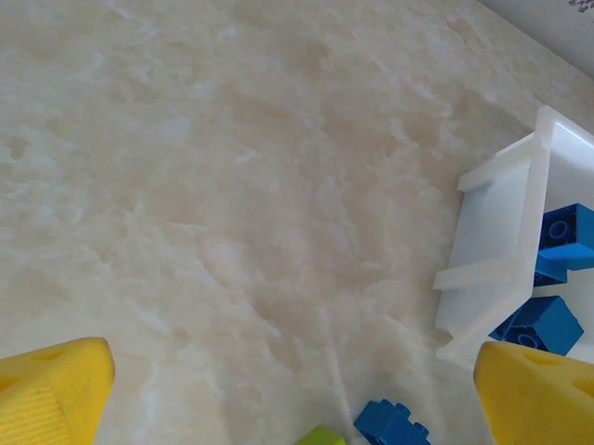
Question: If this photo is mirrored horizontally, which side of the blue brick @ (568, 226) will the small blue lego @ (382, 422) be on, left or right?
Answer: Right

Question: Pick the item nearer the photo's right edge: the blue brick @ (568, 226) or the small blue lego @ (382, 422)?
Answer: The blue brick

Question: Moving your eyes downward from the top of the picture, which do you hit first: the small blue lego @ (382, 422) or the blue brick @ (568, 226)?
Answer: The blue brick

